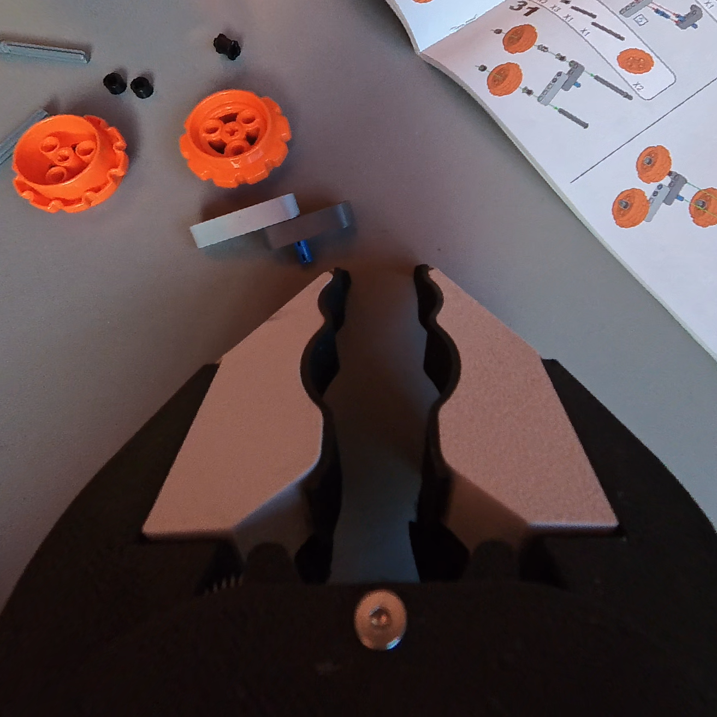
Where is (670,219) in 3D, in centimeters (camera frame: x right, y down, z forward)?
(11.3, -5.1, 14.6)

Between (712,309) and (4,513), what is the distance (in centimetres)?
23.7

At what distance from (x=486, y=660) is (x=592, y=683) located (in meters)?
0.01

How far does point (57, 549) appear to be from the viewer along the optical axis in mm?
68

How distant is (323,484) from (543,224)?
126 millimetres

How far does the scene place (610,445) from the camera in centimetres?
7.5

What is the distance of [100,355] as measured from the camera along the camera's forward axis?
6.18 inches

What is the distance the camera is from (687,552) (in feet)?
0.20

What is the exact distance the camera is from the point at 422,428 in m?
0.14

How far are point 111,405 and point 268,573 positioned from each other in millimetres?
115

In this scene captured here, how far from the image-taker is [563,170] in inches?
5.94

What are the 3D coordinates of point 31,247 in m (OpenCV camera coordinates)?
(-0.118, -0.043, 0.167)

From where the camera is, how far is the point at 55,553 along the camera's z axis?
0.07 meters

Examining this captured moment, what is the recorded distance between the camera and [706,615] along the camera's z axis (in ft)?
0.18

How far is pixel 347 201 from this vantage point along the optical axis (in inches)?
6.11

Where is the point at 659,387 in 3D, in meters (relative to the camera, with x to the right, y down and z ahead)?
(0.099, 0.008, 0.138)
